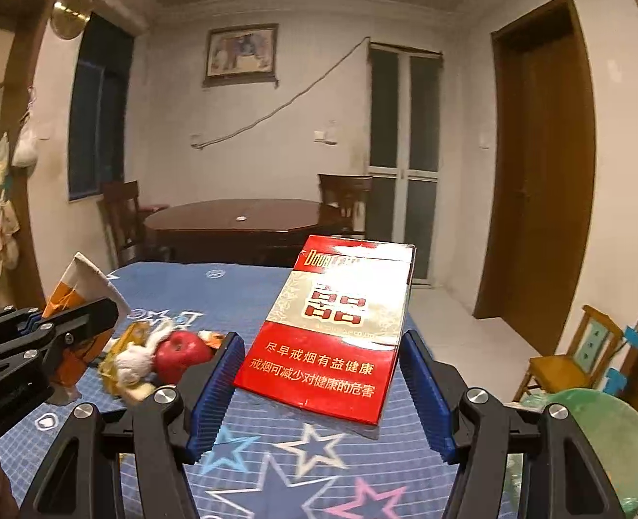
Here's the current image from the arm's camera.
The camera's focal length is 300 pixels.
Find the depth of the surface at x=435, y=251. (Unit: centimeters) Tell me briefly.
Seen from the camera, the surface at x=435, y=251 lies at a depth of 270.4 centimeters.
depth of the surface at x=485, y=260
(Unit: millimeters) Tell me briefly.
In camera coordinates, the surface at x=485, y=260 has a depth of 2074 millimeters.
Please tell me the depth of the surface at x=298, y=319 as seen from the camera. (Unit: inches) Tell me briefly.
From where the picture was taken, the surface at x=298, y=319 is about 4.2 inches away.
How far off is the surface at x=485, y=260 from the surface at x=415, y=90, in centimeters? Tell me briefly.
The surface at x=485, y=260 lies at a distance from the surface at x=415, y=90 of about 161.4 centimeters.
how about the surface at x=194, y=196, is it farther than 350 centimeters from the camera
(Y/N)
N
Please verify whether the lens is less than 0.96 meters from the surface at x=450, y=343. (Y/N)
N
